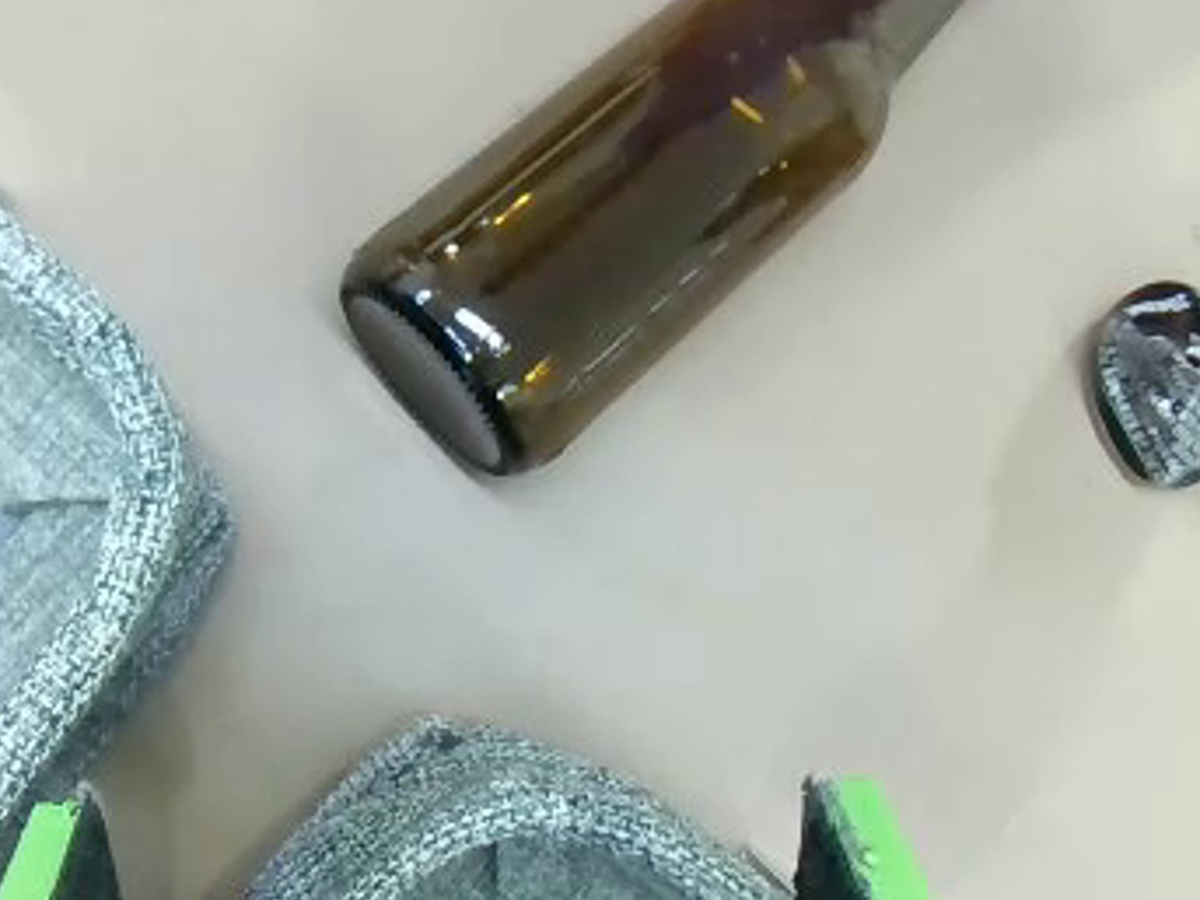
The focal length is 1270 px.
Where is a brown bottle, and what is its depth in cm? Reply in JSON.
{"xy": [568, 257], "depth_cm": 22.5}
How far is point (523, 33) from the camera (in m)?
0.285
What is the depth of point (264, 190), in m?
0.270
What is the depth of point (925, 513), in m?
0.284
